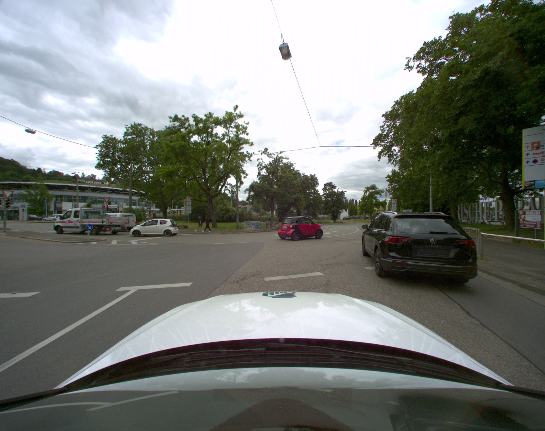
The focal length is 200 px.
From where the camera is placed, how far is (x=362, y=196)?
237 feet

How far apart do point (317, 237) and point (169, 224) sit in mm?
11903

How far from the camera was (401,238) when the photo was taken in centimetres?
438

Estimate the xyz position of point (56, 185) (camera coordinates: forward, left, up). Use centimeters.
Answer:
(7729, 8342, 1069)

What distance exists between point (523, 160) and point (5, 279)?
18.3 metres

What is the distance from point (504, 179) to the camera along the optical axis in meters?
15.2

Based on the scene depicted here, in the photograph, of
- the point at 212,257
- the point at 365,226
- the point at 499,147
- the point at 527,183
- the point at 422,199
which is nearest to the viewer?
the point at 365,226

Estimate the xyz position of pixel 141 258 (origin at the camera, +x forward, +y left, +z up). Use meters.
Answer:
(7.62, 5.03, -1.63)

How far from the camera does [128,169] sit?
3922 centimetres

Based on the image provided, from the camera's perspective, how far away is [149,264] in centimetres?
673

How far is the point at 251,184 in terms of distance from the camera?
2891 cm

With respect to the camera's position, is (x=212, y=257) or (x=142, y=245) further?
(x=142, y=245)

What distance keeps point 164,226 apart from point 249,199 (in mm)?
15238

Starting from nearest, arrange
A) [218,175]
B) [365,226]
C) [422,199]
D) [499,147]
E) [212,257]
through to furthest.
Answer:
1. [365,226]
2. [212,257]
3. [499,147]
4. [218,175]
5. [422,199]

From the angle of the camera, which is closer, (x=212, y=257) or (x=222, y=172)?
(x=212, y=257)

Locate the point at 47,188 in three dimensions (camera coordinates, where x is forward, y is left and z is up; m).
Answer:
(69.76, 78.27, 8.62)

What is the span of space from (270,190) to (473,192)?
25.8 m

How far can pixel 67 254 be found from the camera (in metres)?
8.60

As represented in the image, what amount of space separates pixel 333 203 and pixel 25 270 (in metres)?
59.6

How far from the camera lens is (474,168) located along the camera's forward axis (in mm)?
14239

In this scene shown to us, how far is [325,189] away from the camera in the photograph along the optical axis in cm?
6266

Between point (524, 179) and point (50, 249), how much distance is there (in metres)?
22.1

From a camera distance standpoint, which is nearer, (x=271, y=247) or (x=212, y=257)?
(x=212, y=257)
